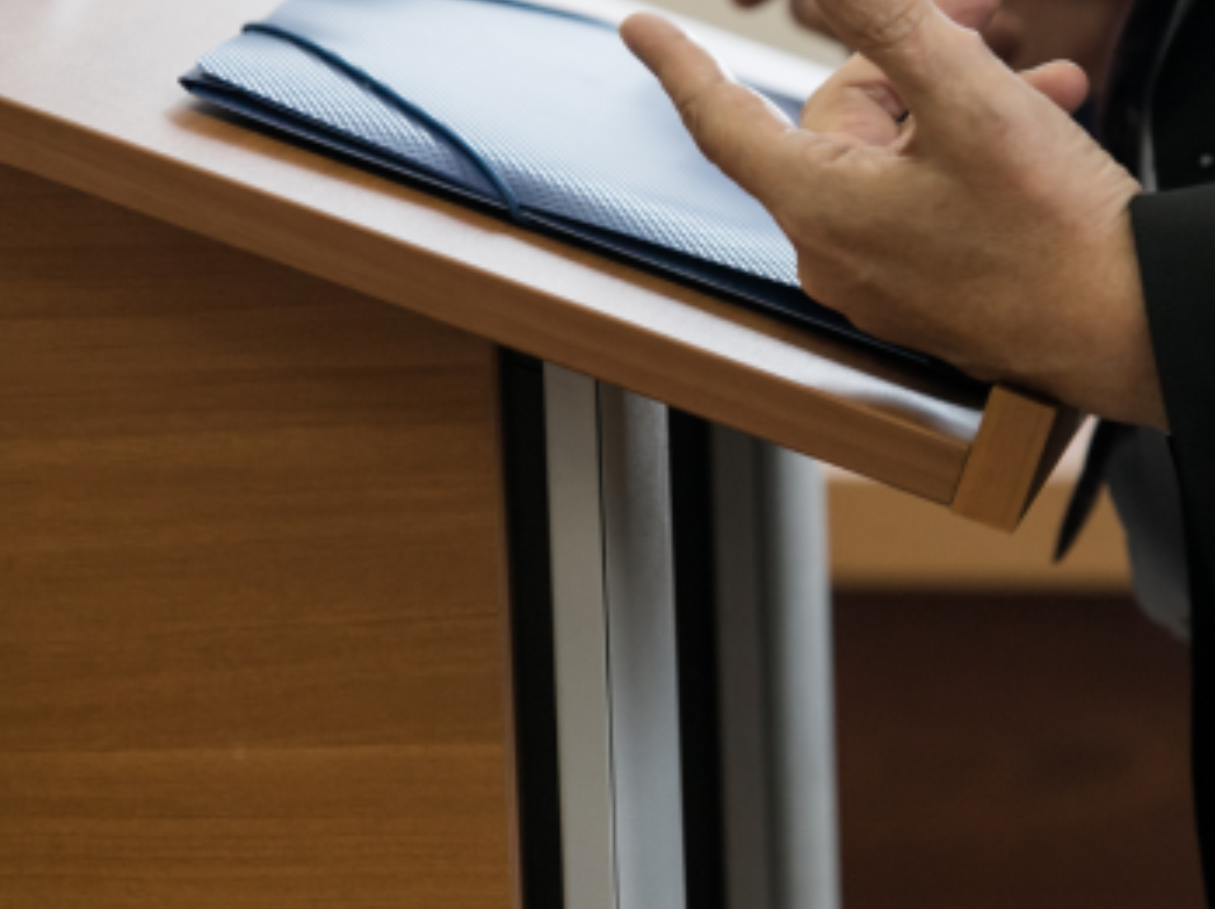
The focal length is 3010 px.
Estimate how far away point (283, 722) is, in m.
0.998
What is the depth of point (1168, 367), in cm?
95.0
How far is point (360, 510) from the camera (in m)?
0.986
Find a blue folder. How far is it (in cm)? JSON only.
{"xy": [510, 120], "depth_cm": 101.8}
